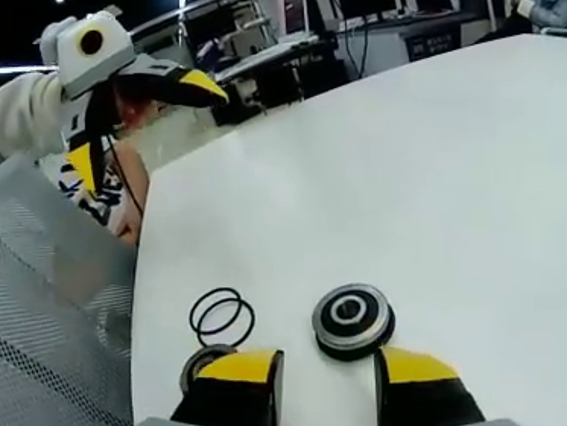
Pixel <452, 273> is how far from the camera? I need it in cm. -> 17.6 cm
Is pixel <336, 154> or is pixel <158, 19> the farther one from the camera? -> pixel <158, 19>
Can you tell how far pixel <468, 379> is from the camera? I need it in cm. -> 12.0 cm
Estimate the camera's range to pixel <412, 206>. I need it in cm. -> 24.3 cm
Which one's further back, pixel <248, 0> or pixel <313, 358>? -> pixel <248, 0>
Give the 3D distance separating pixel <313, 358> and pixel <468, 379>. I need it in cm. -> 8.4 cm
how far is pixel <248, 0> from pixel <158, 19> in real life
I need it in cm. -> 142.2 cm
